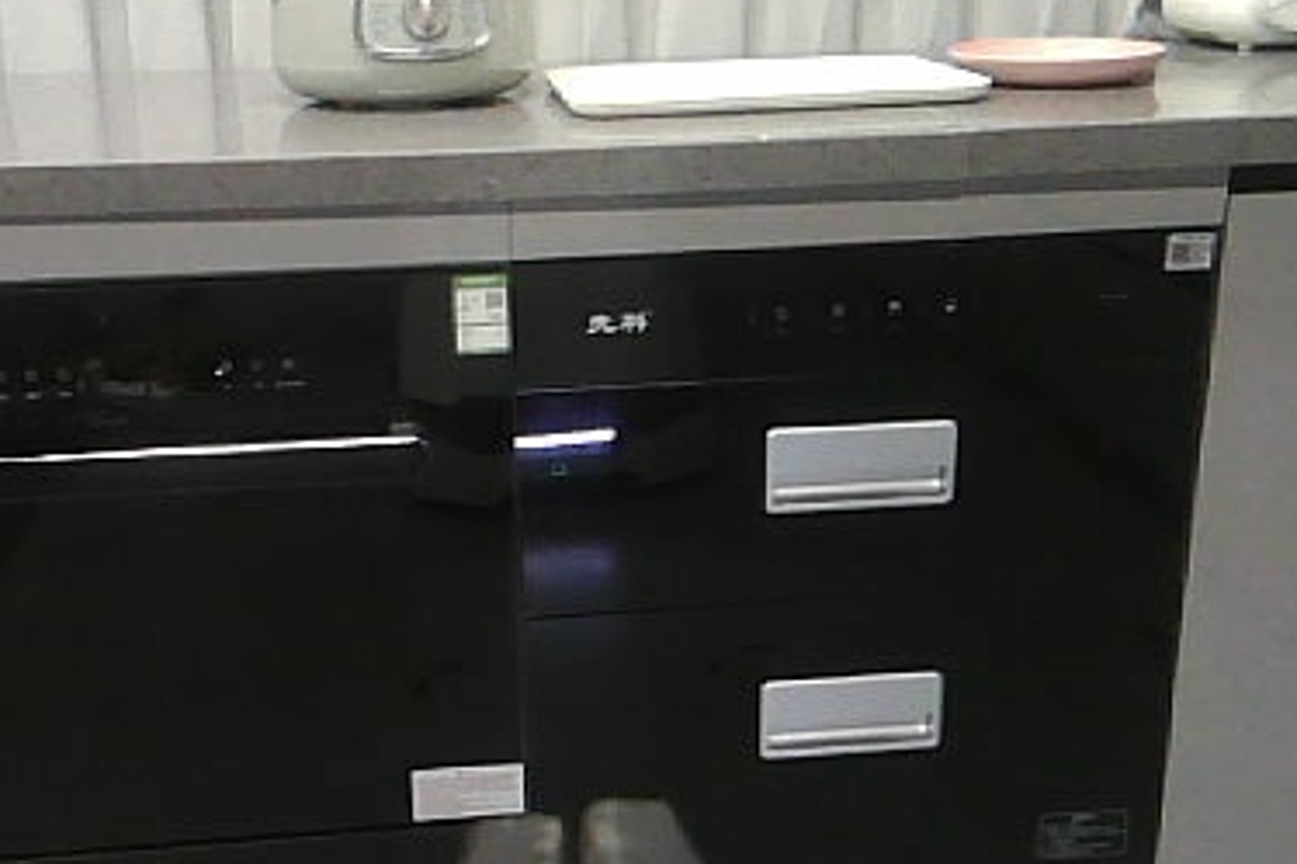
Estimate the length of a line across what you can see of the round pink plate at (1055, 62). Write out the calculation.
Actual span ≈ 17.9 cm
Edge pixels: (955, 62), (1156, 62)
Apparent span = 1156 - 955 = 201 px
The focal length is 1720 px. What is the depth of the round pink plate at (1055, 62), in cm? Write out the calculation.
Depth = focal length · actual span / apparent span = 1720 · 17.9 / 201 = 153.2 cm
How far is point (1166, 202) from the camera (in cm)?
140.8
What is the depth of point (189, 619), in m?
1.44
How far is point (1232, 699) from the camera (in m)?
1.58
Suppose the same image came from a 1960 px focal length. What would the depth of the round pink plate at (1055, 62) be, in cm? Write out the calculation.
Depth = focal length · actual span / apparent span = 1960 · 17.9 / 201 = 174.5 cm
